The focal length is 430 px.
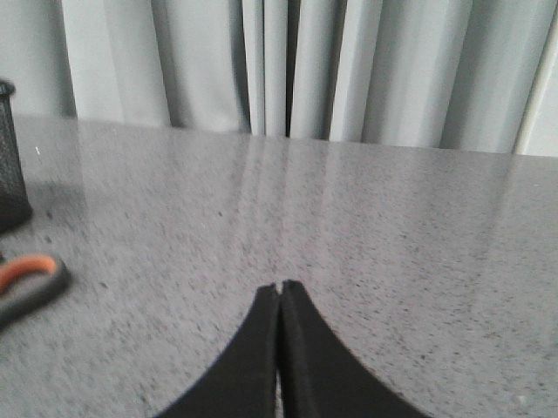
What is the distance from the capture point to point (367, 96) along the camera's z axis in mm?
611

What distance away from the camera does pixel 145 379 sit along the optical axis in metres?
0.203

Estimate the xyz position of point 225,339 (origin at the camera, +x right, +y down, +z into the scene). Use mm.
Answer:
(-31, 75, 231)

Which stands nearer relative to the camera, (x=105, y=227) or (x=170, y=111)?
(x=105, y=227)

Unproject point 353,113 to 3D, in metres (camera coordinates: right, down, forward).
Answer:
(0.101, -0.123, 0.605)

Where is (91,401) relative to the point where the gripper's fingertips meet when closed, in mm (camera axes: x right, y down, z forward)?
(-85, 57, 73)

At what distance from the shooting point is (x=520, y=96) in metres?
0.578

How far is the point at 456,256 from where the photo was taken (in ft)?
1.074

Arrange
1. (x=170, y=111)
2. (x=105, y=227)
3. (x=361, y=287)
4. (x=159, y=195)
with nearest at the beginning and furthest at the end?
(x=361, y=287) < (x=105, y=227) < (x=159, y=195) < (x=170, y=111)

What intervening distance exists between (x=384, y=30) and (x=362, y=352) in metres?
0.475

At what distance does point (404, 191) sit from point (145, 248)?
266 mm

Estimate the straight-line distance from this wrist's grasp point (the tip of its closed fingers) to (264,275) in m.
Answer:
0.171

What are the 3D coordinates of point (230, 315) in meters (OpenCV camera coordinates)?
(-0.030, 0.067, 0.248)

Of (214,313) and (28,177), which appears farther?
(28,177)

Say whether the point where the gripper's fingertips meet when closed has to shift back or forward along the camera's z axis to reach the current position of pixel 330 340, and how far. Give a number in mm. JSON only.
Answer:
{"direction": "back", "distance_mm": 35}

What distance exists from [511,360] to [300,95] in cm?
45.3

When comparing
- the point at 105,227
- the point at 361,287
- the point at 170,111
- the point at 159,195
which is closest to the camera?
the point at 361,287

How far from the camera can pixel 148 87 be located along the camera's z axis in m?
0.586

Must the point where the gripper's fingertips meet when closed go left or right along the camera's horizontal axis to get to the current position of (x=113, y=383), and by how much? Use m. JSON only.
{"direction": "left", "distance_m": 0.079}

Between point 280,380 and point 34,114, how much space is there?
2.044 feet

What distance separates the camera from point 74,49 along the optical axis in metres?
0.568

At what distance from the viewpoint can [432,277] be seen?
299 mm

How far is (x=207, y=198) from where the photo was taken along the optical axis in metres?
0.393

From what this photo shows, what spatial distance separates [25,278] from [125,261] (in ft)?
0.190

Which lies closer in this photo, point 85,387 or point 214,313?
point 85,387

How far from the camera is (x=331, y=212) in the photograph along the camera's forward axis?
384 millimetres

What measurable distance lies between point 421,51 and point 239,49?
0.245 meters
